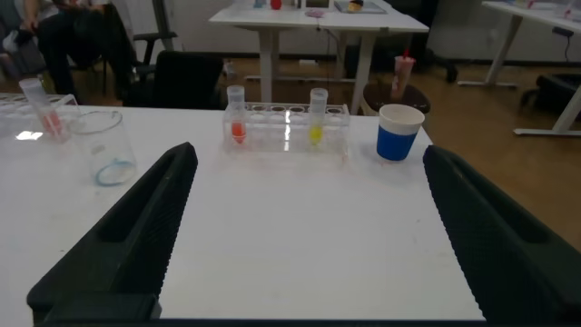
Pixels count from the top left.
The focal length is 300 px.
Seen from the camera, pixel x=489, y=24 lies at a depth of 10 ft.
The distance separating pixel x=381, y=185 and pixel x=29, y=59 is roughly 12 ft.
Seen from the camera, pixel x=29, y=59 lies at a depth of 9 ft.
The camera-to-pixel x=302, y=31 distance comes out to 11 ft.
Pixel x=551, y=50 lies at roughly 11 ft from the camera.
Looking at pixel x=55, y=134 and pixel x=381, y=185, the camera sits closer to pixel x=381, y=185.
